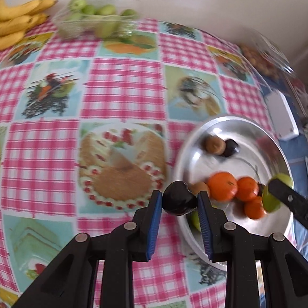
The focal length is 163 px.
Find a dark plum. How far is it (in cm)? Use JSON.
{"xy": [179, 198], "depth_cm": 12.4}
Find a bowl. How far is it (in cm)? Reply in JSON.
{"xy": [268, 135], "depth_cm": 26.1}
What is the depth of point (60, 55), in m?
0.198
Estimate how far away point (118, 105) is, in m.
0.214
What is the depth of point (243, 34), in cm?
38.4
